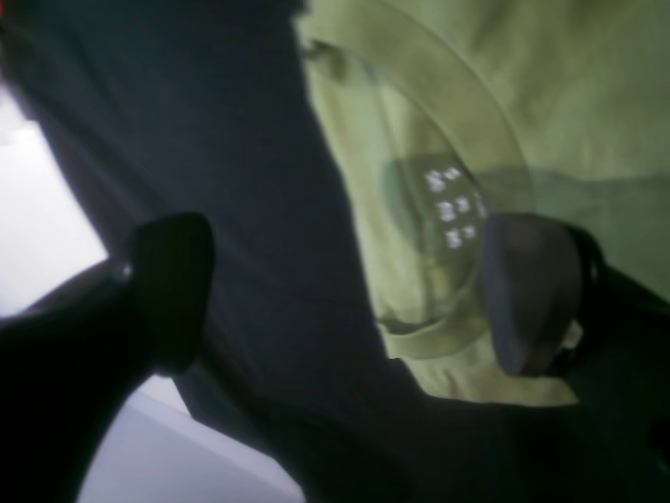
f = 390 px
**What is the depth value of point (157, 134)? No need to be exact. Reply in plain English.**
Point (157, 134) sits 32cm from the camera.

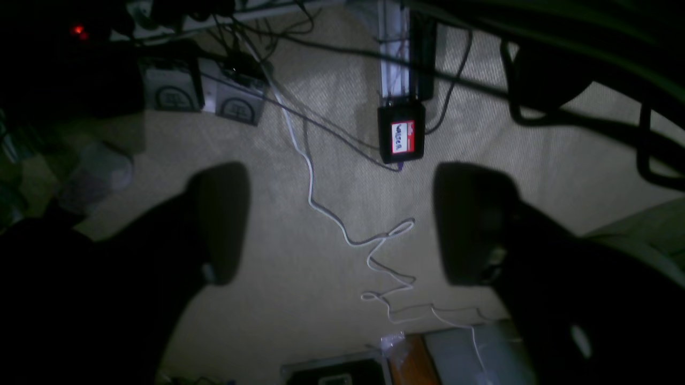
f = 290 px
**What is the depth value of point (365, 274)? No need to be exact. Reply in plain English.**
Point (365, 274) sits 92cm from the camera.

